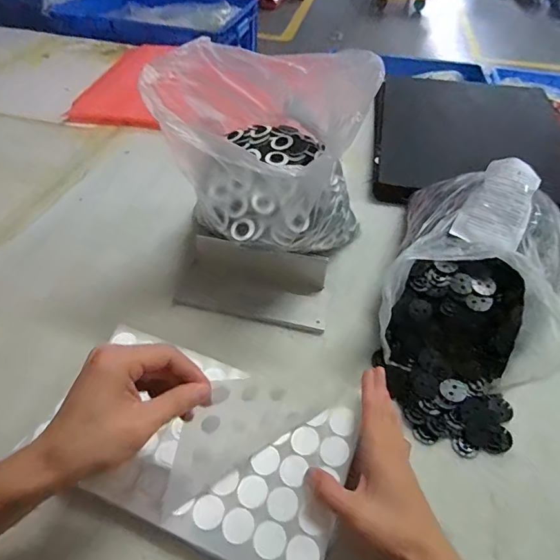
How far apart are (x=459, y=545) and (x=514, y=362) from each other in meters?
0.18

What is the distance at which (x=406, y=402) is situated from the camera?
0.46m

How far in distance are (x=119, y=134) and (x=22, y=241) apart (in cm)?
32.4

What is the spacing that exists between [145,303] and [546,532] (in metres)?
0.49

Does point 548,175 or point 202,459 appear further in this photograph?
point 548,175

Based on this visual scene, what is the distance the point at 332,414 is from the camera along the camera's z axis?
0.42 metres

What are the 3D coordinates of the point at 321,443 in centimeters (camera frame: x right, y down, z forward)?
(3.9, 15.3, 39.8)

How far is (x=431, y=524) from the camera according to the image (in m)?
0.34

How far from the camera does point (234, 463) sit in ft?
1.26

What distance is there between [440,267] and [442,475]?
0.23 m

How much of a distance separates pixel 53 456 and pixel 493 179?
0.50 meters

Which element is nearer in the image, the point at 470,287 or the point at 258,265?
the point at 470,287

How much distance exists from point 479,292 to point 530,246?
7.3 cm

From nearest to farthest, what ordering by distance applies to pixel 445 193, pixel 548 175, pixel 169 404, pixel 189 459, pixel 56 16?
pixel 169 404 < pixel 189 459 < pixel 445 193 < pixel 548 175 < pixel 56 16

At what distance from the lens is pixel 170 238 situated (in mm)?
628

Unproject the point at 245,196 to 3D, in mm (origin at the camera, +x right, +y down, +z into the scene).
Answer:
(-39, -95, 478)

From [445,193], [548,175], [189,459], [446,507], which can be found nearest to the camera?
[189,459]

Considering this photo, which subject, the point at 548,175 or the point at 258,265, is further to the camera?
the point at 548,175

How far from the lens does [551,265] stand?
47.3 centimetres

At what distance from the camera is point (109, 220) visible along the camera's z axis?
644 mm

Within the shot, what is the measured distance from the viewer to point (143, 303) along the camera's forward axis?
0.55 metres

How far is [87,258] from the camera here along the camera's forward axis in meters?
0.60

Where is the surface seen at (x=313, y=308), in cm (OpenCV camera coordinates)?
(4.3, 3.7, 54.1)
